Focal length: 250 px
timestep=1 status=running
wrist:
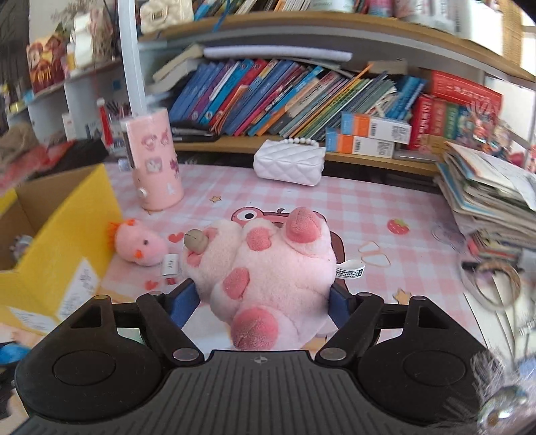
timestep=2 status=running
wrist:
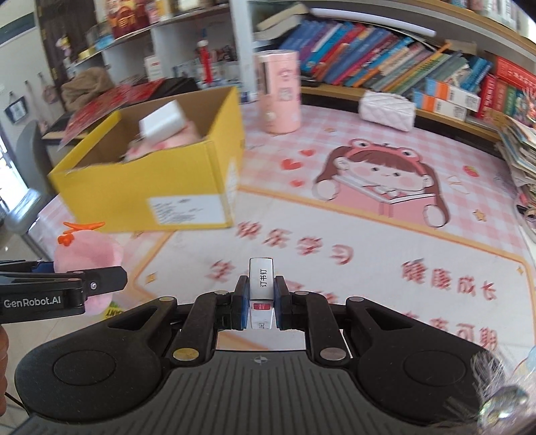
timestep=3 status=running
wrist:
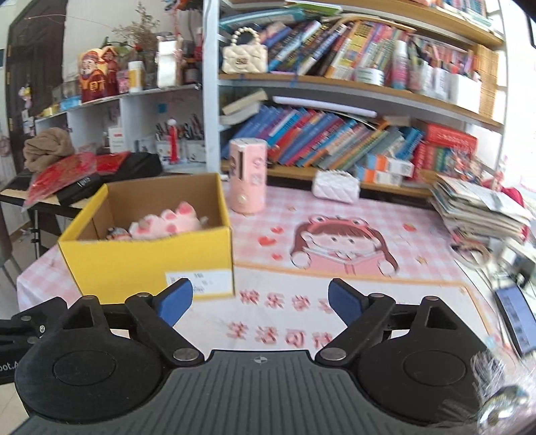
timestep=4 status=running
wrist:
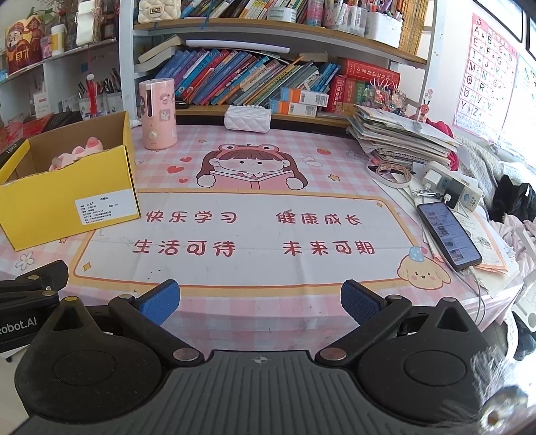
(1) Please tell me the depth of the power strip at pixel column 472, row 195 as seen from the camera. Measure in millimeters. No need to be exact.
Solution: Roughly 416 mm from the viewpoint.
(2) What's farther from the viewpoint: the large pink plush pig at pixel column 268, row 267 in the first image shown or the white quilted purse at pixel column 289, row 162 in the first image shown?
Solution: Probably the white quilted purse.
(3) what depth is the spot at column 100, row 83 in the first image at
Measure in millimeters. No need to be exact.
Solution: 721 mm, roughly.
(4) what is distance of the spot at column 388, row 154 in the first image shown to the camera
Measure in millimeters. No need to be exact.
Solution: About 449 mm from the camera.
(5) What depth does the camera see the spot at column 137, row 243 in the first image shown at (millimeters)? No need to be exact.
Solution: Close to 277 mm.
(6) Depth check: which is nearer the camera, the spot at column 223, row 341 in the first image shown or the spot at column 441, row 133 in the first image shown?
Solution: The spot at column 223, row 341 in the first image shown sits closer.
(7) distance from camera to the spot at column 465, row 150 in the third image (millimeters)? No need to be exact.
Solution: The spot at column 465, row 150 in the third image sits about 582 mm away.
